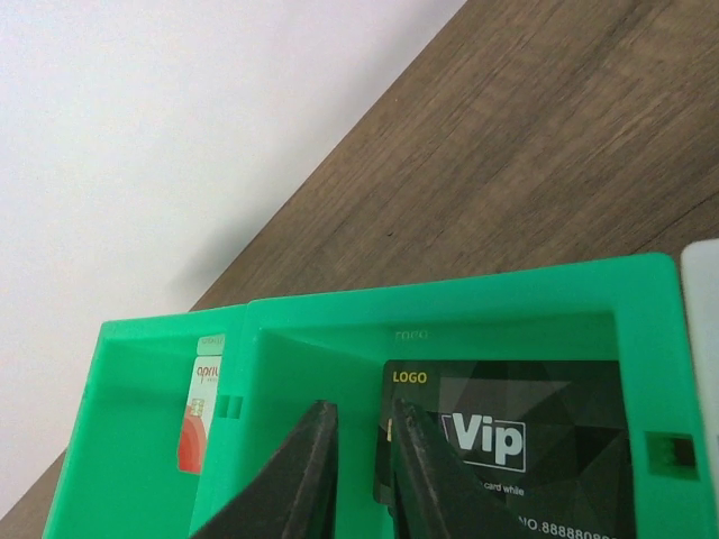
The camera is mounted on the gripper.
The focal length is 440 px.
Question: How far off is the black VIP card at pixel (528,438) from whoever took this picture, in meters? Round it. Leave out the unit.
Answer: 0.14

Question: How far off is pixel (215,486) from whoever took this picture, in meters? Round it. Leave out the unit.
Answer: 0.13

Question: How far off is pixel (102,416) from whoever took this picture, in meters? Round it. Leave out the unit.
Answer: 0.21

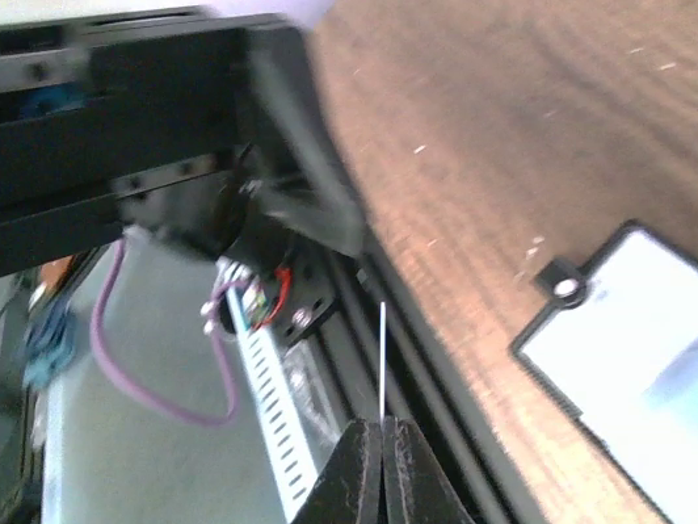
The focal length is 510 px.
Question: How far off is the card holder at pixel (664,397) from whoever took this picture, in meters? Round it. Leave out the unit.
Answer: 0.24

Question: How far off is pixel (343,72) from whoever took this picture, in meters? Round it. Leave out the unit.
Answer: 0.52

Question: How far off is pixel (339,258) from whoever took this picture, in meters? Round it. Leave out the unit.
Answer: 0.43

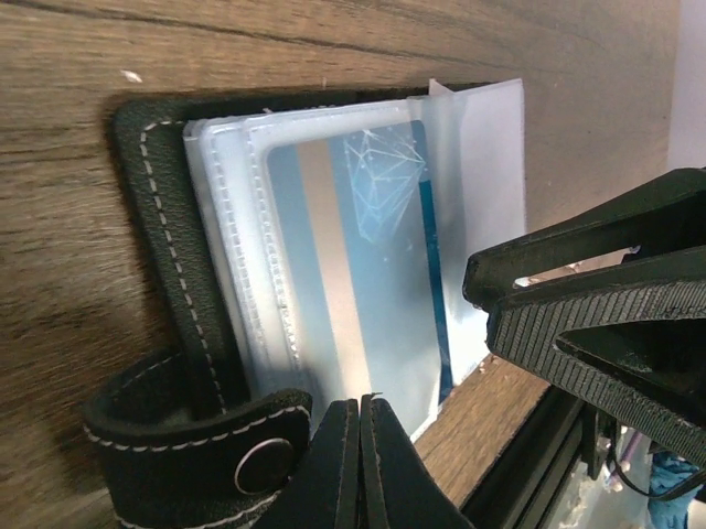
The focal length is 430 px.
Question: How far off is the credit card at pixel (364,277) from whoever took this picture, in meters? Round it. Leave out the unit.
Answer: 0.10

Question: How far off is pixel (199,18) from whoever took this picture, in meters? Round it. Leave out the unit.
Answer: 0.08

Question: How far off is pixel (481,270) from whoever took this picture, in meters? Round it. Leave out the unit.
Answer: 0.13

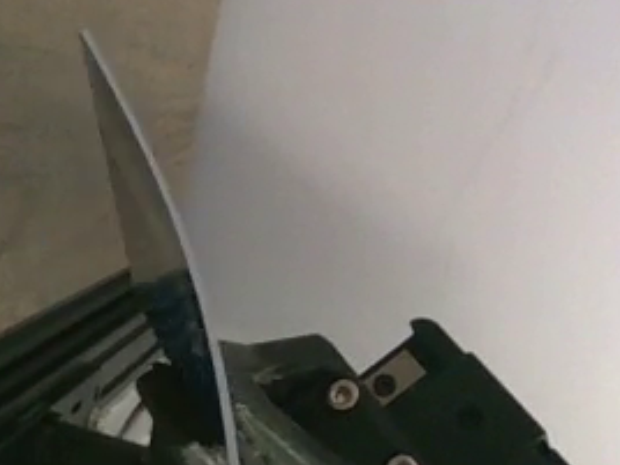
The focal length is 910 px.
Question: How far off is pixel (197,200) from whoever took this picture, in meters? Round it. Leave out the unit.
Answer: 0.76

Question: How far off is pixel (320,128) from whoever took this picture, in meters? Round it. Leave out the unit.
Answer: 0.74

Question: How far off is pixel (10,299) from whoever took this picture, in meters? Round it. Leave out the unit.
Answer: 0.43

